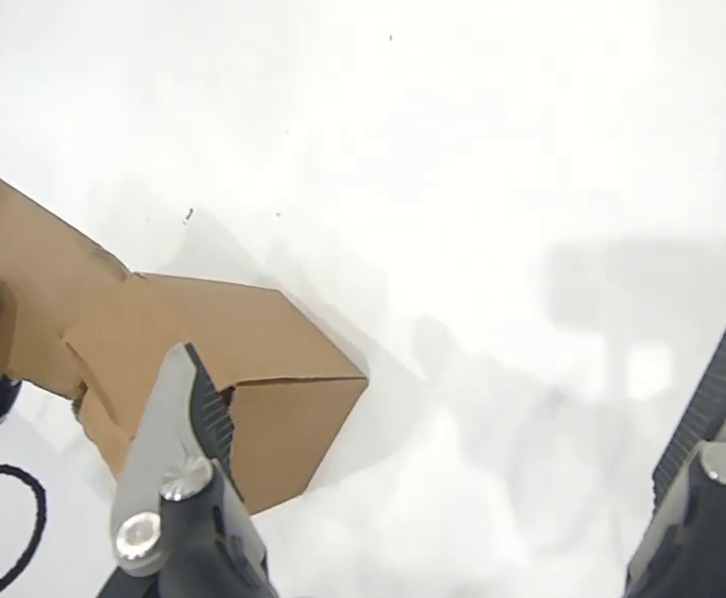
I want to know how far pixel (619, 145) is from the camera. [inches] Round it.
About 7 in
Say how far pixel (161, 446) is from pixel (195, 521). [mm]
About 19 mm
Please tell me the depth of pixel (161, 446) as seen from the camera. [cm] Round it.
About 9 cm
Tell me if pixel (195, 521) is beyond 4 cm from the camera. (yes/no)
Yes
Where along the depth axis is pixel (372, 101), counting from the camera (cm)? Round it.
About 26 cm
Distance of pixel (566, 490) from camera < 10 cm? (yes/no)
No
